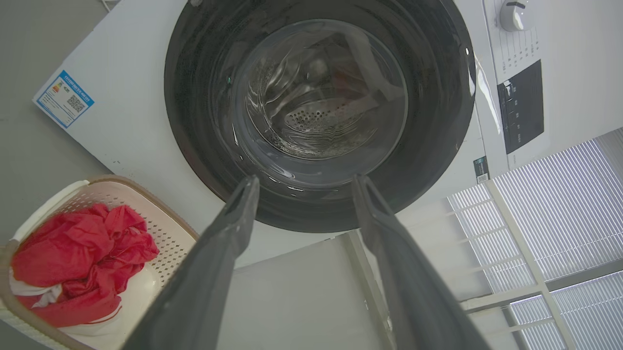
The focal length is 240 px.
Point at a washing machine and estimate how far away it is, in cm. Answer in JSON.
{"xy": [303, 93], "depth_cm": 44.3}
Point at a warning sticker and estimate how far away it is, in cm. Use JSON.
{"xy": [64, 100], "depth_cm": 42.9}
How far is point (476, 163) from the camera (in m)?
0.472
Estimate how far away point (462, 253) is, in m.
1.571
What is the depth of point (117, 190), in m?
0.420
